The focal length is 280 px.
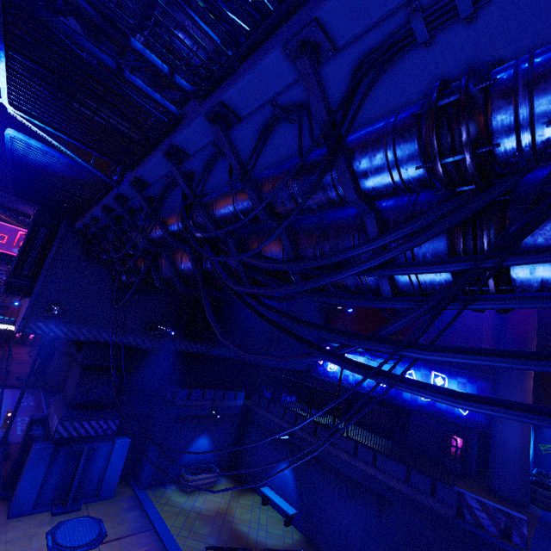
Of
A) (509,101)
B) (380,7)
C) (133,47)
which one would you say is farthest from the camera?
(133,47)

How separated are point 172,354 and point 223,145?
669 inches

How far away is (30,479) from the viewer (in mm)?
11711

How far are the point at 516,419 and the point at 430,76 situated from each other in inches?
124

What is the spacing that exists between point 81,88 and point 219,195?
101 inches

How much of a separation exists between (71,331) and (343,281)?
45.4ft

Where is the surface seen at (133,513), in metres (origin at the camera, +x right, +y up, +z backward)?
(-6.74, -11.33, -13.12)

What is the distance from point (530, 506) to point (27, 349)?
55.9 metres

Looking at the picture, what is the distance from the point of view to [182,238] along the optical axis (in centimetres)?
665

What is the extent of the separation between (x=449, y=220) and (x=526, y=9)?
1.61 m

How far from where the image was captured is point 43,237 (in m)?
12.3

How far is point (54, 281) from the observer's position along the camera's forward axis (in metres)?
12.2

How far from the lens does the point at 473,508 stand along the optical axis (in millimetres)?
10625

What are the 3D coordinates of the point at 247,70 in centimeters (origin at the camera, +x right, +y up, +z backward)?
(-31, 227, -305)

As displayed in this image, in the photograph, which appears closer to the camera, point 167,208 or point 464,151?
point 464,151

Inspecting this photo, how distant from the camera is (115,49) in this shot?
5469 mm

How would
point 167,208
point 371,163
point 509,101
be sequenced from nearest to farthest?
point 509,101 → point 371,163 → point 167,208

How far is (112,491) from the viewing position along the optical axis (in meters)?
13.8

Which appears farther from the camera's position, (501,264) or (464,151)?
(501,264)

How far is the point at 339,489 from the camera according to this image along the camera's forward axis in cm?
1355

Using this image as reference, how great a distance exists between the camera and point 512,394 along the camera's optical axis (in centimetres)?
1459

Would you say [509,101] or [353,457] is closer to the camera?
[509,101]

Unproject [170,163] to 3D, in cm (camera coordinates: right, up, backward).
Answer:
(-181, 192, -472)
